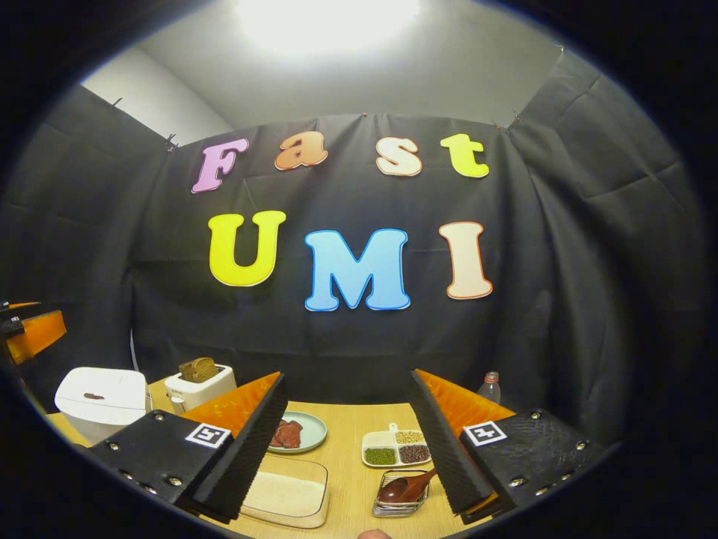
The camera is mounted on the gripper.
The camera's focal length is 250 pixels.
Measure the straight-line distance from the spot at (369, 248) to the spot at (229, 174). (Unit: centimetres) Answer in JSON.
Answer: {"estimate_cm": 70.2}
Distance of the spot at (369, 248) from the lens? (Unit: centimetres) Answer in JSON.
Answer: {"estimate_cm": 78.6}
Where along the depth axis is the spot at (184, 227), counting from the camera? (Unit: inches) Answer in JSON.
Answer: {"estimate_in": 31.0}
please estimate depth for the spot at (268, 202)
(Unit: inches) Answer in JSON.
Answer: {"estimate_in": 32.5}
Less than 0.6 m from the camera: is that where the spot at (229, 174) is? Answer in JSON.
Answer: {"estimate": false}
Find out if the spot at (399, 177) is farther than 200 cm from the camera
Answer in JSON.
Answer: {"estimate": false}
